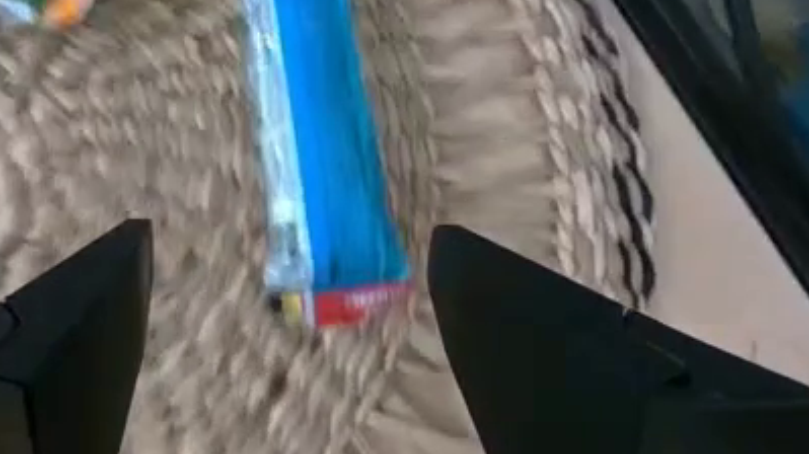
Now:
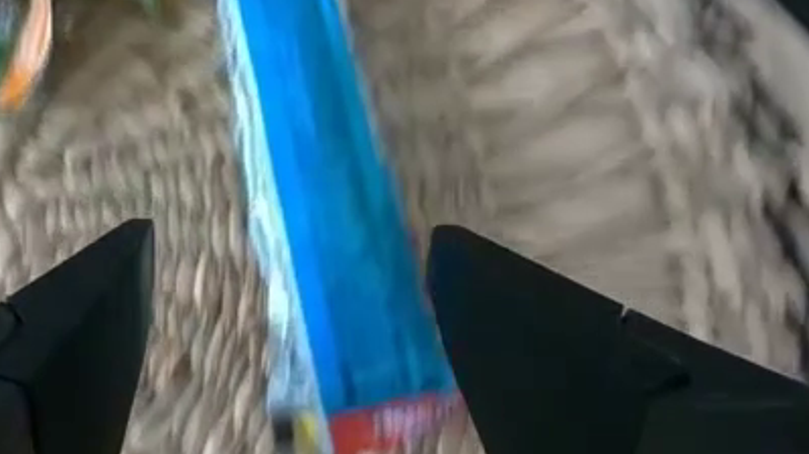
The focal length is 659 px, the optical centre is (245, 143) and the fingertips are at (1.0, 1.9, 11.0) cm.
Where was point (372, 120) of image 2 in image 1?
[363, 80]
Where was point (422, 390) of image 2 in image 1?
[384, 278]
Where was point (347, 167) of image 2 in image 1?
[346, 113]
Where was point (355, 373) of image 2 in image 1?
[340, 263]
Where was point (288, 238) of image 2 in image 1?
[299, 161]
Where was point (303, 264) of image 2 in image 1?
[310, 183]
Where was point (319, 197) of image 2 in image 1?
[326, 134]
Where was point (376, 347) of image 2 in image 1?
[357, 246]
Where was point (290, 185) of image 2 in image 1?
[304, 122]
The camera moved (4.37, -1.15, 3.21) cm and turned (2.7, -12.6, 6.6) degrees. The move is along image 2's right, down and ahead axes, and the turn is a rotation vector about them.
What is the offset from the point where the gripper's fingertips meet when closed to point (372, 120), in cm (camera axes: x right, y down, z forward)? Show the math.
Same point in image 1: (363, 80)
Lens distortion: small
Without the rotation = (363, 80) rotated by (-2.7, 12.6, -6.6) degrees = (513, 86)
Parallax in x = 513 - 372 = 141 px
Pixels from centre = 513 - 245 = 268 px
Depth = (focal length · move right - pixels from centre · move ahead) / parallax = (659 · 4.37 - 268 · 3.21) / 141 = (2879.83 - 860.28) / 141 = 2019.55 / 141 = 14.3 cm
Right of the camera = (x - centre x) · depth / focal length = (372 - 245) · 14.3 / 659 = 2.8 cm
Down from the camera = (y - centre y) · depth / focal length = (120 - 143) · 14.3 / 659 = -0.5 cm
Offset = (right, down, depth) - fingertips = (2.8, -0.5, 14.3) - (1.0, 1.9, 11.0) = (1.8, -2.4, 3.3) cm
Is that point where the fingertips would close? no
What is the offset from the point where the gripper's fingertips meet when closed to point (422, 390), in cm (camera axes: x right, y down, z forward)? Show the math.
Same point in image 1: (384, 278)
Lens distortion: small
Without the rotation = (384, 278) rotated by (-2.7, 12.6, -6.6) degrees = (566, 295)
Parallax in x = 566 - 422 = 144 px
Pixels from centre = 566 - 245 = 321 px
Depth = (focal length · move right - pixels from centre · move ahead) / parallax = (659 · 4.37 - 321 · 3.21) / 144 = (2879.83 - 1030.41) / 144 = 1849.42 / 144 = 12.8 cm
Right of the camera = (x - centre x) · depth / focal length = (422 - 245) · 12.8 / 659 = 3.4 cm
Down from the camera = (y - centre y) · depth / focal length = (390 - 143) · 12.8 / 659 = 4.8 cm
Offset = (right, down, depth) - fingertips = (3.4, 4.8, 12.8) - (1.0, 1.9, 11.0) = (2.4, 2.9, 1.8) cm
Is that point where the fingertips would close? no
